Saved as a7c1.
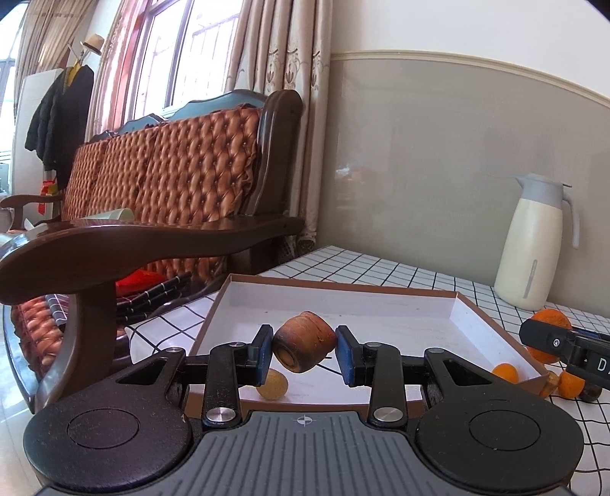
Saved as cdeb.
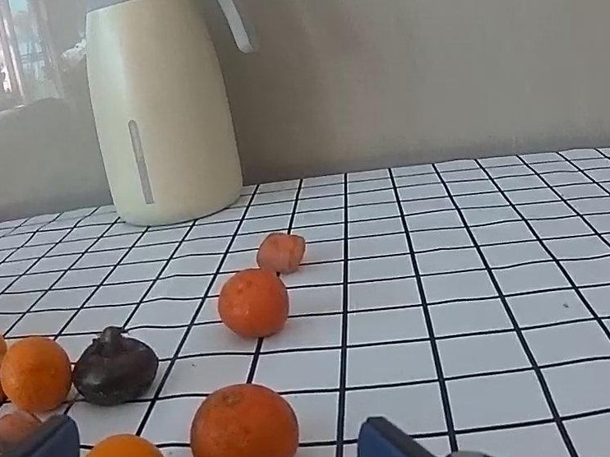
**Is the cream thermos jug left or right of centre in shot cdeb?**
Left.

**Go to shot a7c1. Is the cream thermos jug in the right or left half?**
Right.

